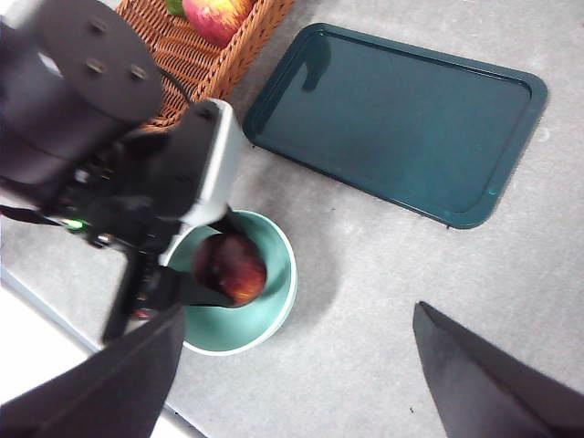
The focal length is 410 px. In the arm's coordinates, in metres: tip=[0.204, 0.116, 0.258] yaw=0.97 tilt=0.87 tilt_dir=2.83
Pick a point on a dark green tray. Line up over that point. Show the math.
Dark green tray: pixel (422, 128)
Where the gripper would land: (391, 379)
Offset right in the image ≈ 0.050 m
Offset up in the image ≈ 0.222 m
Image right, in the arm's axes = (cos(yaw), sin(yaw)) = (cos(0.97), sin(0.97)) = (0.565, 0.825)
Image up, in the arm's axes = (-sin(yaw), cos(yaw)) = (-0.825, 0.565)
Move = offset right * image right + offset up * image up = 0.050 * (0.565, 0.825) + 0.222 * (-0.825, 0.565) = (-0.155, 0.167) m
Goal = tip + move = (0.204, 0.116) + (-0.155, 0.167) = (0.049, 0.283) m
Distance to move = sqrt((-0.155)^2 + 0.167^2) = 0.228 m
Lined up already (within 0.02 m)? 0.228 >= 0.02, so no
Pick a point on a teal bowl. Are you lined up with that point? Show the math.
Teal bowl: pixel (217, 330)
Where the gripper would land: (391, 379)
Offset right in the image ≈ -0.133 m
Offset up in the image ≈ 0.035 m
Image right, in the arm's axes = (cos(yaw), sin(yaw)) = (cos(0.97), sin(0.97)) = (0.565, 0.825)
Image up, in the arm's axes = (-sin(yaw), cos(yaw)) = (-0.825, 0.565)
Move = offset right * image right + offset up * image up = -0.133 * (0.565, 0.825) + 0.035 * (-0.825, 0.565) = (-0.104, -0.090) m
Goal = tip + move = (0.204, 0.116) + (-0.104, -0.090) = (0.100, 0.026) m
Distance to move = sqrt((-0.104)^2 + (-0.090)^2) = 0.138 m
Lined up (within 0.02 m)? 0.138 >= 0.02, so no
